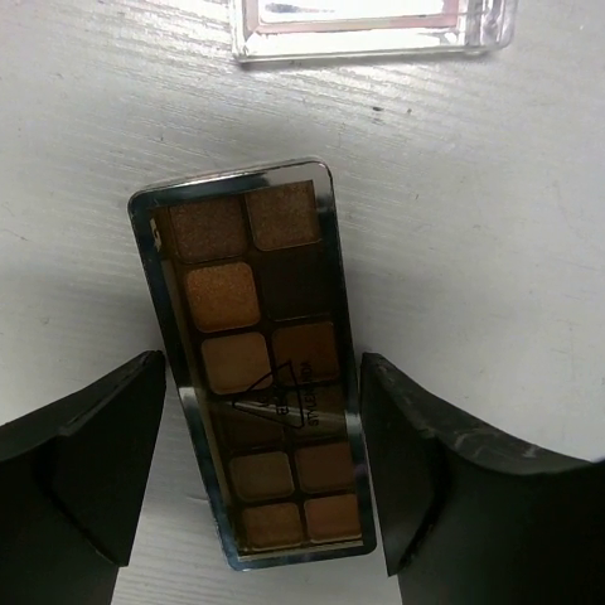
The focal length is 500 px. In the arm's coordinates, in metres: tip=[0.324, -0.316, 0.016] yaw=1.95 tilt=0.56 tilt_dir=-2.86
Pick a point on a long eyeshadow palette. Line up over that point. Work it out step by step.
Long eyeshadow palette: at (241, 248)
Where the gripper would land: (260, 363)
Offset right in the image ≈ -0.005 m
Offset up in the image ≈ 0.035 m
Image right, in the arm's axes = (cos(yaw), sin(yaw)) = (cos(1.95), sin(1.95)) = (-0.370, 0.929)
Image up, in the arm's axes = (-sin(yaw), cos(yaw)) = (-0.929, -0.370)
Move = offset right * image right + offset up * image up = -0.005 * (-0.370, 0.929) + 0.035 * (-0.929, -0.370) = (-0.031, -0.018) m
Target = tip + move = (0.324, -0.316) + (-0.031, -0.018) = (0.293, -0.334) m
Distance to move = sqrt((-0.031)^2 + (-0.018)^2) = 0.036 m
Lined up to begin with (within 0.02 m)? 0.036 >= 0.02, so no
